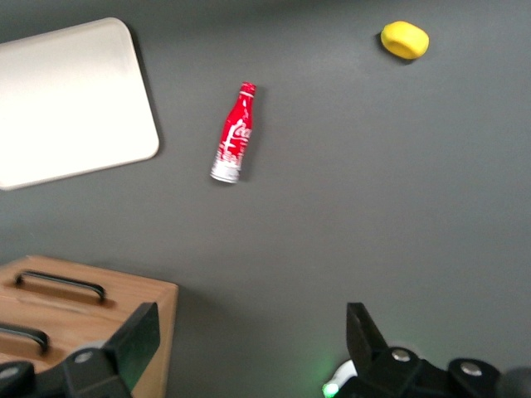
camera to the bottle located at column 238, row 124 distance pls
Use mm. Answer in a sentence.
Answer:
From the lens, the bottle located at column 238, row 124 is about 585 millimetres away.
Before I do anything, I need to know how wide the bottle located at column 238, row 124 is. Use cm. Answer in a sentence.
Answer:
The real-world width of the bottle located at column 238, row 124 is close to 5.1 centimetres.
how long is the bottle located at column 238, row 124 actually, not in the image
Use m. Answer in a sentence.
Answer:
The actual length of the bottle located at column 238, row 124 is close to 0.188 metres.
